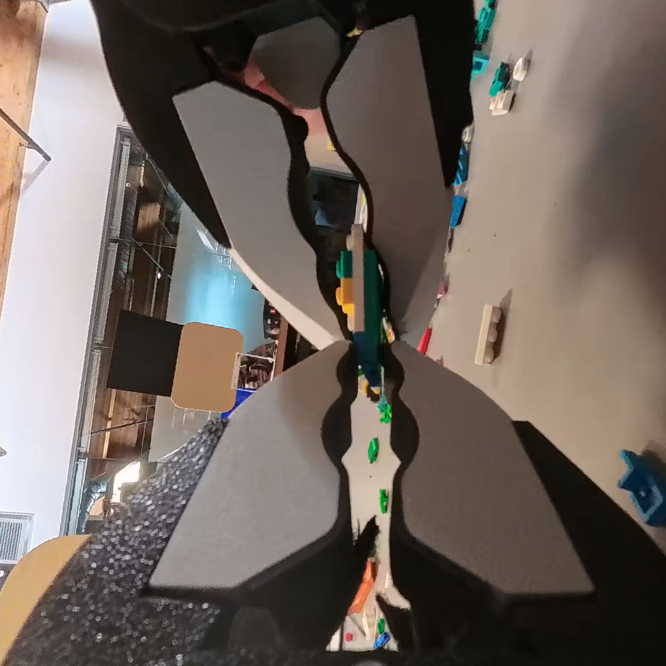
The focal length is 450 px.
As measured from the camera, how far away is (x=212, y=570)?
6.4 cm

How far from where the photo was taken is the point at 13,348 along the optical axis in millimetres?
3791

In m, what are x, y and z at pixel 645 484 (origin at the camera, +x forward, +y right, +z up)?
(0.090, 0.069, -0.034)

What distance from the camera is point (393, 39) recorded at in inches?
4.61

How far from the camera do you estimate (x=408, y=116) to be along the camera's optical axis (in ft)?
0.399

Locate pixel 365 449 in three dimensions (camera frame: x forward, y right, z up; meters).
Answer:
(0.410, 0.033, -0.112)

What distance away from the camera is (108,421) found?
408.8 cm

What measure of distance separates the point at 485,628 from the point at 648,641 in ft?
0.069

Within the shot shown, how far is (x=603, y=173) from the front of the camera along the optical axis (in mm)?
129

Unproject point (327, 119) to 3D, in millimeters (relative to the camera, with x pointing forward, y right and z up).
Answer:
(124, 0, 55)

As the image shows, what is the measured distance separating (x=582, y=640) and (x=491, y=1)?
11.31 inches

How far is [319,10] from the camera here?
0.124 meters

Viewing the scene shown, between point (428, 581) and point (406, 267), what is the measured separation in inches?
3.50

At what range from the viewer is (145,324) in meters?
1.727

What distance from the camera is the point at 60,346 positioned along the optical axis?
12.627 ft
